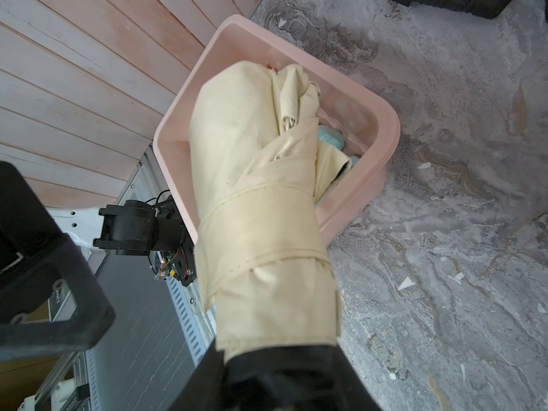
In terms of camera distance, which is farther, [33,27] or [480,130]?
[33,27]

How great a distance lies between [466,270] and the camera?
238mm

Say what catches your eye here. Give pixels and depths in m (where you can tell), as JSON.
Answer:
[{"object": "box", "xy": [385, 142], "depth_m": 0.170}, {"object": "umbrella", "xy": [259, 213]}]

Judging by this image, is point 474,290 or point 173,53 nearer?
point 474,290

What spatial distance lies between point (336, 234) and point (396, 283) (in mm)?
87

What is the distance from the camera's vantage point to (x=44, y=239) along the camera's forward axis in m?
0.13

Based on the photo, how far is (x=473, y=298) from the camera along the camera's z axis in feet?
0.76

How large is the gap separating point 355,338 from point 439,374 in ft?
0.28

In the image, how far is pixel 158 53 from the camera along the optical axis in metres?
0.53

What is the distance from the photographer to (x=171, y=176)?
1.029 feet

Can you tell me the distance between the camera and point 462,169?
0.26m

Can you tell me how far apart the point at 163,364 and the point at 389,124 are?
21.38 inches

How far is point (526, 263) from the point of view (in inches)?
8.47

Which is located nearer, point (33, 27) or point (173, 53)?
point (33, 27)

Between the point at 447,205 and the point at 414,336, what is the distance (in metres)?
0.14

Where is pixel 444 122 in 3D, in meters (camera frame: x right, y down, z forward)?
(0.205, -0.093, 0.273)

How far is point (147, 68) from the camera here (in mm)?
537

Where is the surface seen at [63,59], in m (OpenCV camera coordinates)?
(-0.415, -0.270, 0.453)
